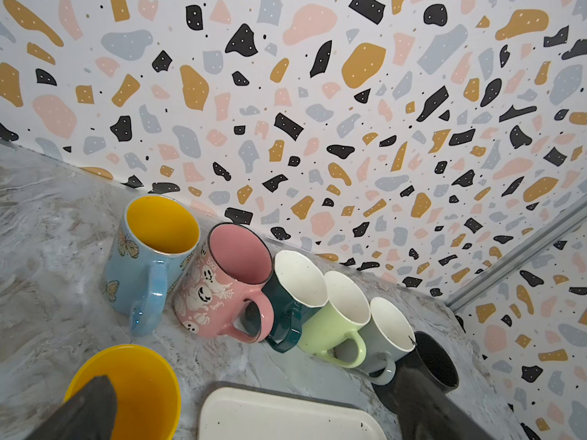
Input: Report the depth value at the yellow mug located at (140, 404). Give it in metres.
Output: Maybe 0.263 metres.
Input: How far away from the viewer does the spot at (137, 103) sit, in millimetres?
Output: 440 millimetres from the camera.
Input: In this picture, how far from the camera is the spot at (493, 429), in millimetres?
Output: About 629 millimetres.
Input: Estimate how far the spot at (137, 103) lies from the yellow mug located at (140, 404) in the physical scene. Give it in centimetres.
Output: About 37.5 centimetres apart.
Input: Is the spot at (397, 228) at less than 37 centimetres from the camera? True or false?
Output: false
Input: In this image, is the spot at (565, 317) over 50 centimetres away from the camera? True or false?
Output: true
